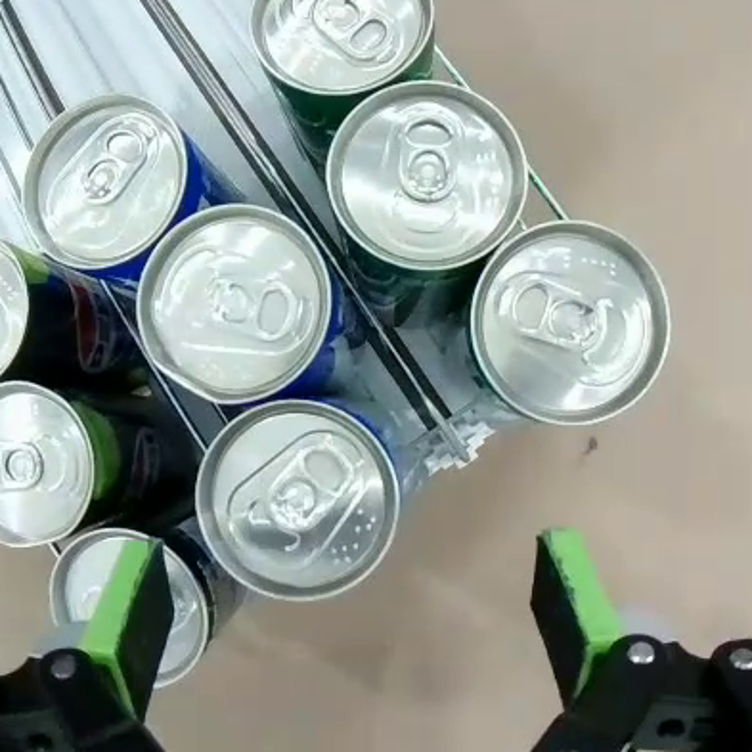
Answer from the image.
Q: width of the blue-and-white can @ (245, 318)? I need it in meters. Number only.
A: 0.054
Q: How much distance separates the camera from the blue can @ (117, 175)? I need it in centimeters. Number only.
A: 18.1
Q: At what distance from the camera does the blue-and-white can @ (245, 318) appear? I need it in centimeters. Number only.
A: 17.5
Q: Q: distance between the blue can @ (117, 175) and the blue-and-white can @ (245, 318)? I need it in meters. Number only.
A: 0.056
